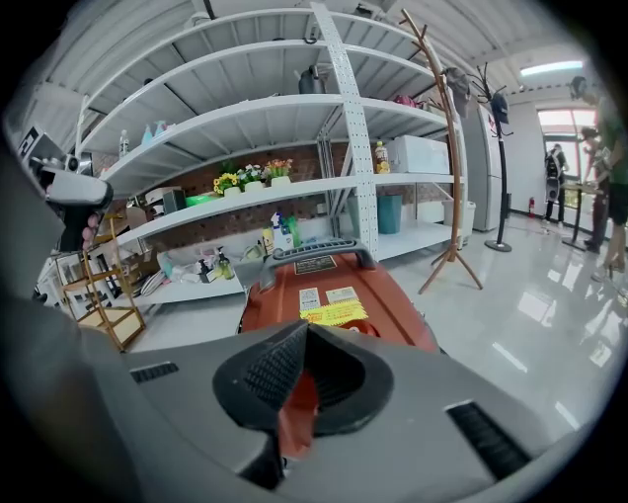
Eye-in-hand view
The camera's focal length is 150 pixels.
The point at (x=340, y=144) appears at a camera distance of 1.161 m.
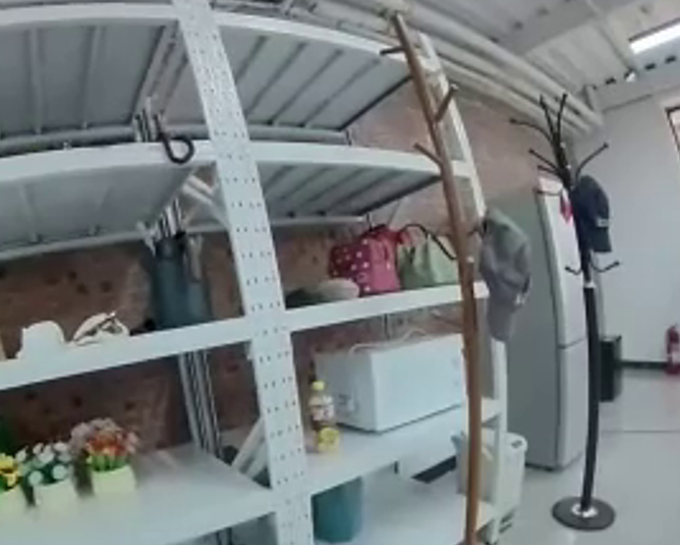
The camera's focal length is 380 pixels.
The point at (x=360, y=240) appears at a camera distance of 1.382 m.
